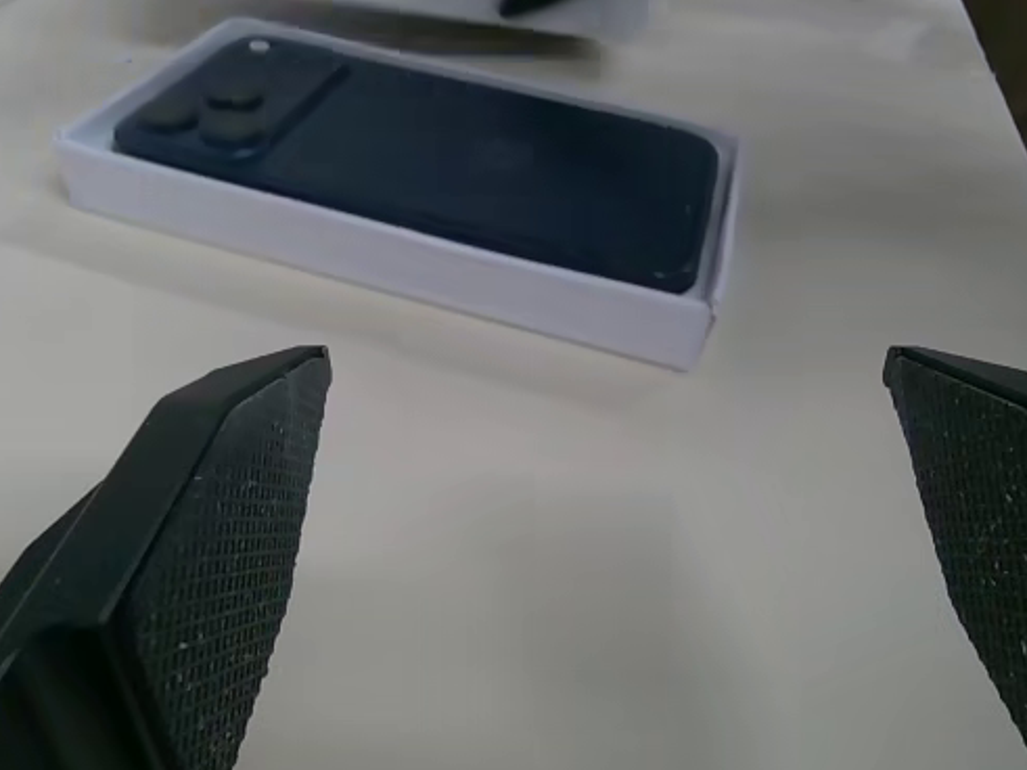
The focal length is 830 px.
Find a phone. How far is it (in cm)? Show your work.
Position in the image: (289, 134)
Edges: (165, 89), (707, 217)
Apparent span = √((707 - 165)² + (217 - 89)²) = 557 px
Real span ≈ 14.8 cm
Depth = focal length × real span / apparent span = 830 × 14.8 / 557 = 22.1 cm
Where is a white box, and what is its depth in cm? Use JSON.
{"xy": [643, 323], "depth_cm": 19.2}
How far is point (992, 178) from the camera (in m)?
0.298
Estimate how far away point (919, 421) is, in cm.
9.5
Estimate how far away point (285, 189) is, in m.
0.200
